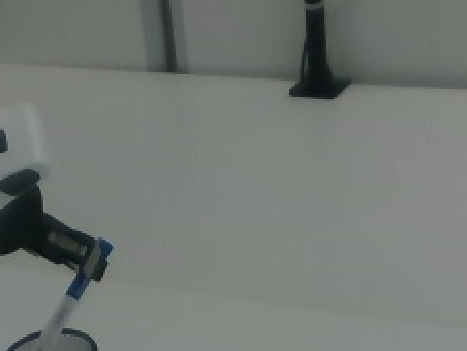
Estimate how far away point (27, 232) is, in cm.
104.0
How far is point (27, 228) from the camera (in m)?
1.04
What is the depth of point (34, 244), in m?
1.08
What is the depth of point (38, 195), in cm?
104.6
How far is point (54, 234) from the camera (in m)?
1.06
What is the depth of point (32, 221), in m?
1.04
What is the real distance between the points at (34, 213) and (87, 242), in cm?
5.3
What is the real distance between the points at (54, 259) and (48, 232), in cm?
4.4
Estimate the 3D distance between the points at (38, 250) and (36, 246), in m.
0.005
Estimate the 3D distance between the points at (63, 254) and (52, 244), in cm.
4.6
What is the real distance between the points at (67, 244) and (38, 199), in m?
0.05
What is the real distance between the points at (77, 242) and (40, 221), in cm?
3.7
